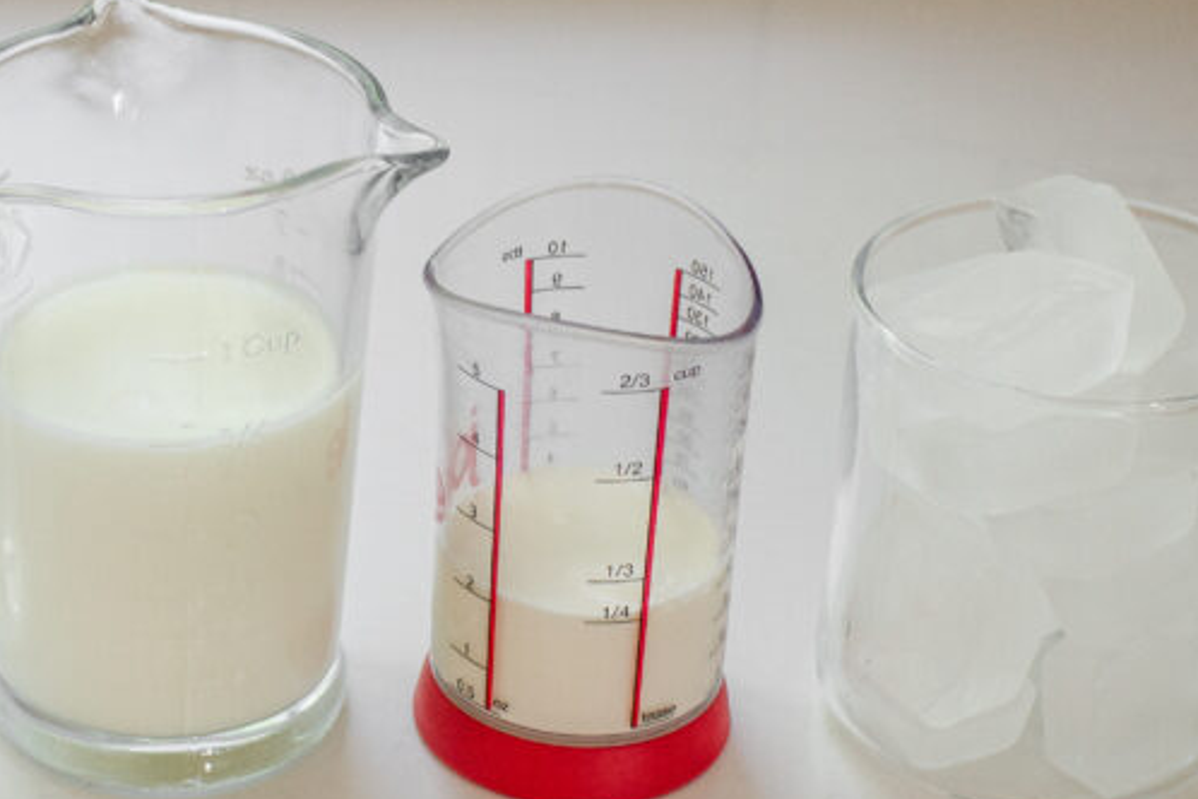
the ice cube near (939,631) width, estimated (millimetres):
38
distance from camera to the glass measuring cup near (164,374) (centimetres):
67.5
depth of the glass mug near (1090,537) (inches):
26.7
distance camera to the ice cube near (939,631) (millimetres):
699
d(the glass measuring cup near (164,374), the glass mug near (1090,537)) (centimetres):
16.6
